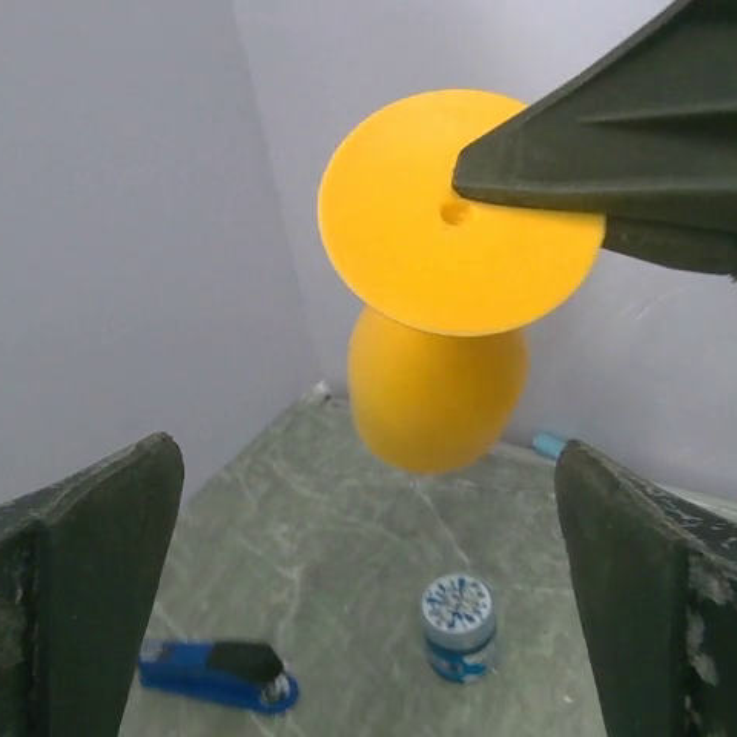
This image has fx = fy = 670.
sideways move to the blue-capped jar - 2.2 inches to the right
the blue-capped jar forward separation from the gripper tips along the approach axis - 4.6 inches
